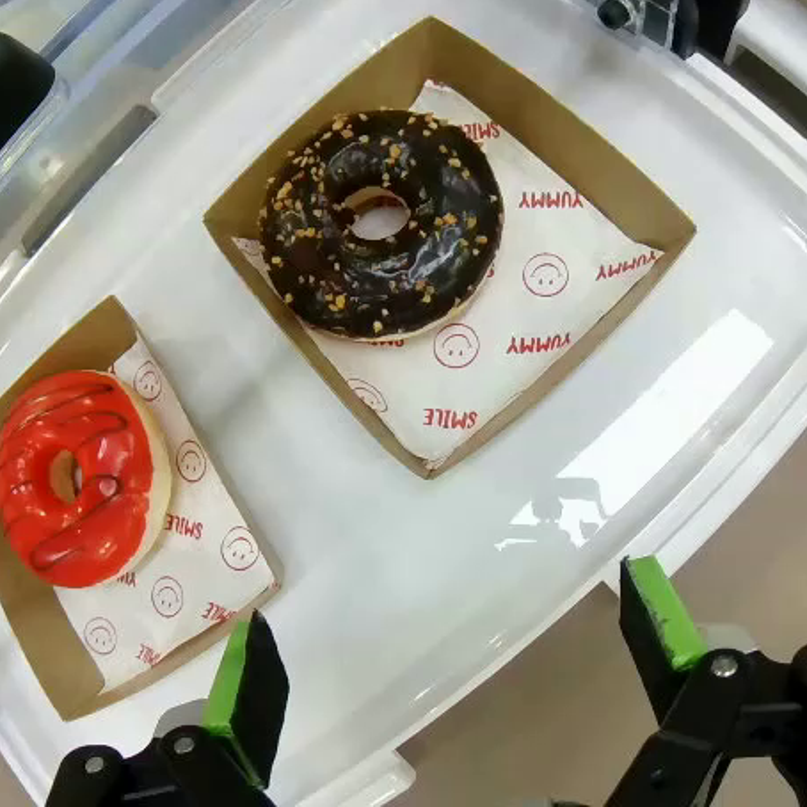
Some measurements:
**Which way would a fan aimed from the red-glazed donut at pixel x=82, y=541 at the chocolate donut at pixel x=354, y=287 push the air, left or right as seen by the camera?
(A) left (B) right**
(B)

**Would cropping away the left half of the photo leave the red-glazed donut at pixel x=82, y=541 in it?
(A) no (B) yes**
(A)

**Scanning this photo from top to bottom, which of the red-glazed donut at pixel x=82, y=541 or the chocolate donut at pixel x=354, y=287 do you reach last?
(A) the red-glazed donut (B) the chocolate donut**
(A)

